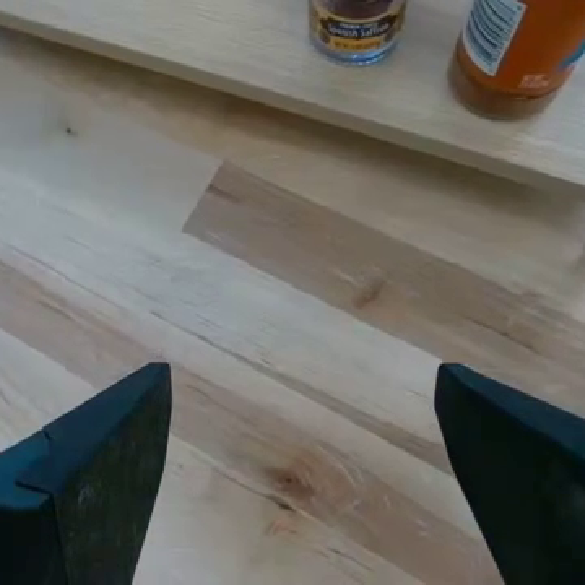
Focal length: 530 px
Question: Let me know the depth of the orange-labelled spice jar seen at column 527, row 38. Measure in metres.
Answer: 0.173

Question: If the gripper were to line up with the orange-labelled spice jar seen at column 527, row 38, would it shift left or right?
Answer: right

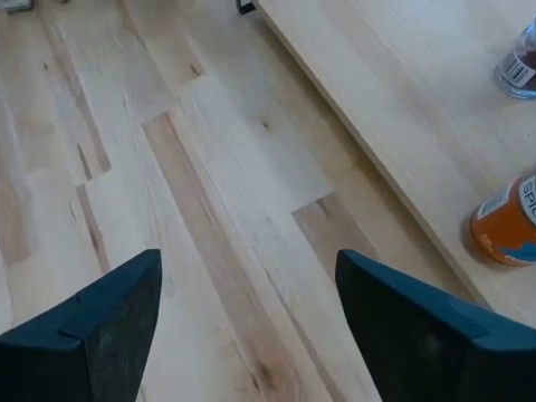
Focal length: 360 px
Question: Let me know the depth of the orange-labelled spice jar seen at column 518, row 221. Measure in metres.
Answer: 0.186

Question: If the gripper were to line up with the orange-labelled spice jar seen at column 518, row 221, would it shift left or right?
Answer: right

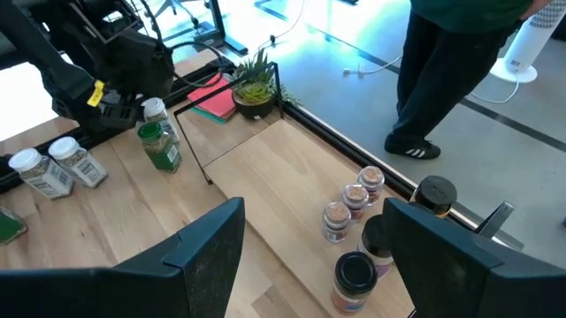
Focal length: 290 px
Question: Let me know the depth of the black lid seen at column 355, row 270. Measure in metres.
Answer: 0.301

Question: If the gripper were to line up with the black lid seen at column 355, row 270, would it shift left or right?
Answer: right

